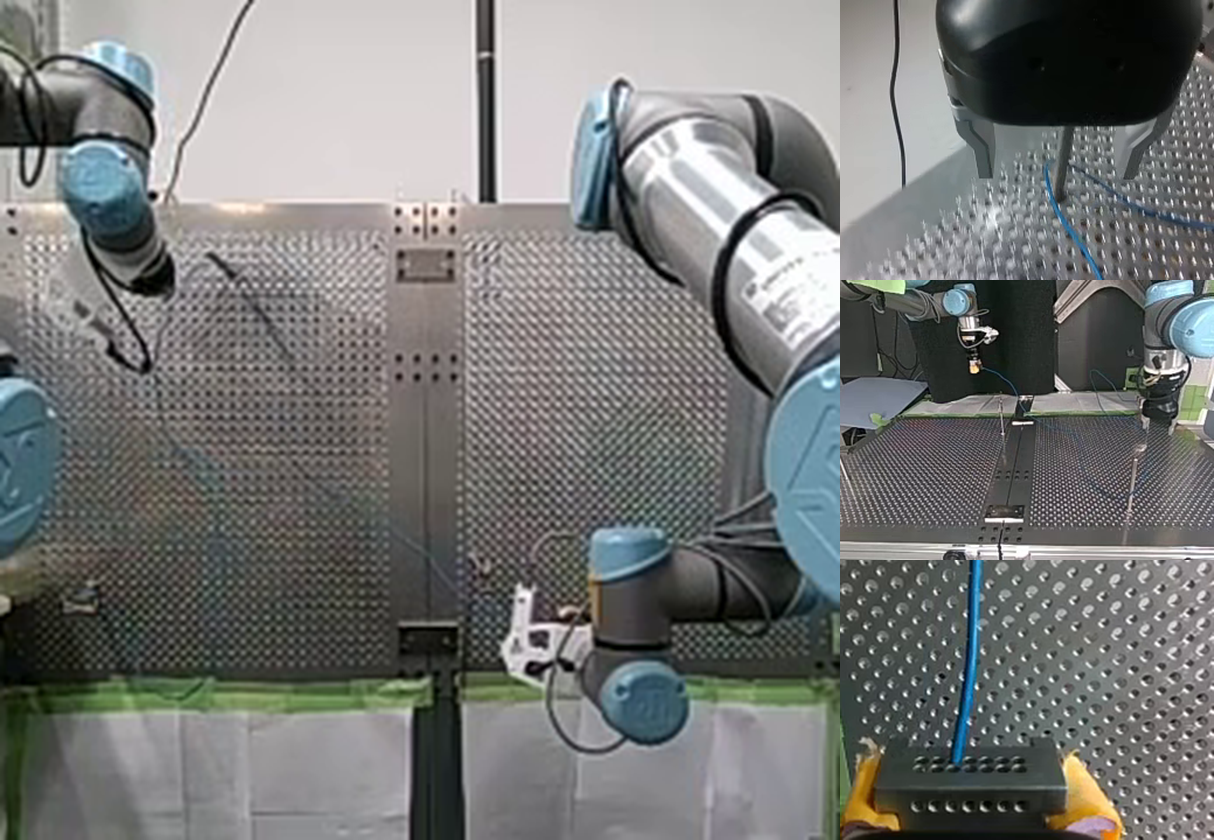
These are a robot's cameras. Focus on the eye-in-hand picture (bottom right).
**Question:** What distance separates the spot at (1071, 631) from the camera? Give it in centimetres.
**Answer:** 41.2 cm or so.

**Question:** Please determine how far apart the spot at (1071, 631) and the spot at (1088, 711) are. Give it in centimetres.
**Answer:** About 6.9 cm.

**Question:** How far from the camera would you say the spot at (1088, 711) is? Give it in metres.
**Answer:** That's 0.440 m.

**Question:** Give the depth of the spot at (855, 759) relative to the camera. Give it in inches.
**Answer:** 17.9 in.

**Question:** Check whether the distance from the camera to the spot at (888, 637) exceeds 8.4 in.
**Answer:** yes

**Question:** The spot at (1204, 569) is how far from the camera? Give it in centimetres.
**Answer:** 40.1 cm.

